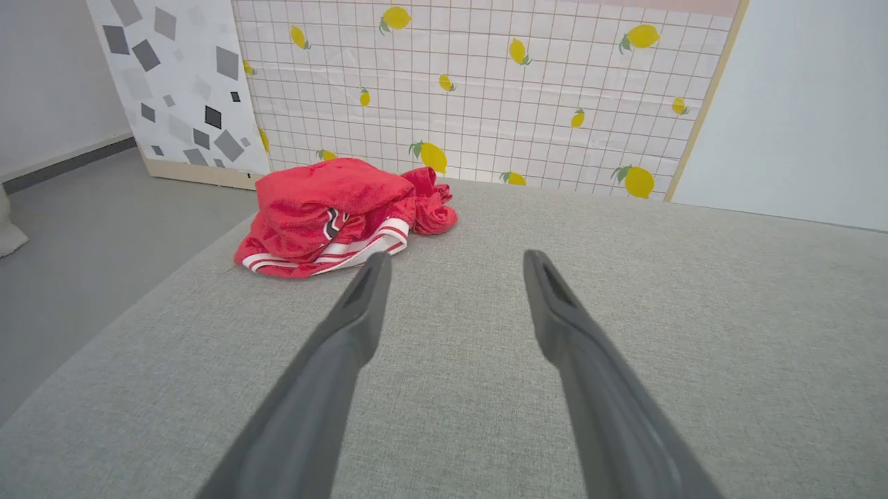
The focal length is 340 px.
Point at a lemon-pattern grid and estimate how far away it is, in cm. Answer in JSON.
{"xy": [519, 92], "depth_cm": 86.6}
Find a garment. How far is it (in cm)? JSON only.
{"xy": [340, 213], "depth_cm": 28.4}
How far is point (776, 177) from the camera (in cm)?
101.5
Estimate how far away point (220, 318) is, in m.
0.259
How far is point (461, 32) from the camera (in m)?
0.819
